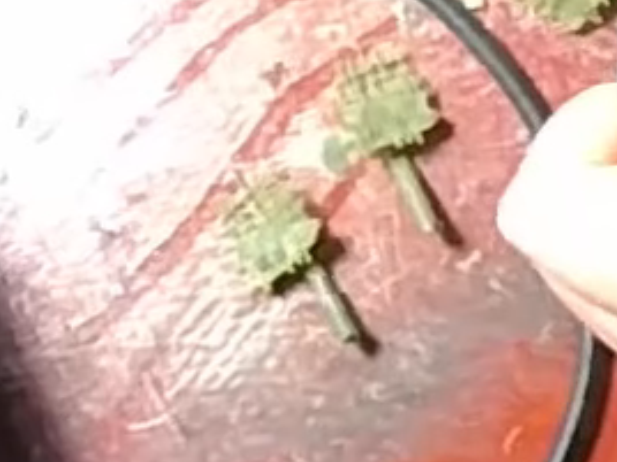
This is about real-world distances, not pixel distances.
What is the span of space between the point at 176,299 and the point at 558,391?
0.254 feet

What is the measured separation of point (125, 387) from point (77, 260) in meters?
0.03

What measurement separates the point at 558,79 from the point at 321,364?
74 mm

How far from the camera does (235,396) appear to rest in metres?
0.29

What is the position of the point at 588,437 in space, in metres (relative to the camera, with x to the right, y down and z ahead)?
(0.055, 0.041, 0.290)

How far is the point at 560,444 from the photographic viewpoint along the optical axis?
29.0cm

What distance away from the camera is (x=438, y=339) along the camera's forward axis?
29.3 cm

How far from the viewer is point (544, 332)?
291 mm

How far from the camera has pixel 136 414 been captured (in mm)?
292

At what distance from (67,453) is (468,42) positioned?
114 millimetres

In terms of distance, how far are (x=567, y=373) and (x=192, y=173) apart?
84 millimetres

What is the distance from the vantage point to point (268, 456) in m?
0.29

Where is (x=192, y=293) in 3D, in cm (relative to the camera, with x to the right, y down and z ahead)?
(-2.3, 1.2, 29.2)

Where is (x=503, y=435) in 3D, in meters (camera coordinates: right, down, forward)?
(0.038, 0.040, 0.293)

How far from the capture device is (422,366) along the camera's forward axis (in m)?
0.29

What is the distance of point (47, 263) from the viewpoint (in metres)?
0.29

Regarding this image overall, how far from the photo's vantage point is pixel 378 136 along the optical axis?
285 millimetres

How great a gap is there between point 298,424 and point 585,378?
0.188 ft
